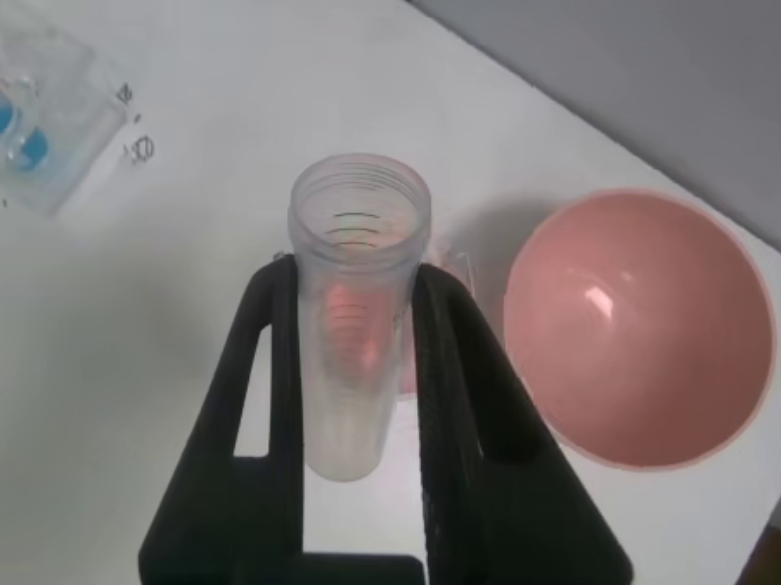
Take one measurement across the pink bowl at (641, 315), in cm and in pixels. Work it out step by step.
Actual size: about 14.8 cm
Edge pixels: (571, 205), (711, 452)
Apparent size = sqrt((711 - 571)^2 + (452 - 205)^2) = 284 px
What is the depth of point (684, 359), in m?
0.333
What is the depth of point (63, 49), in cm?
34.1
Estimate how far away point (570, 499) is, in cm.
7.3
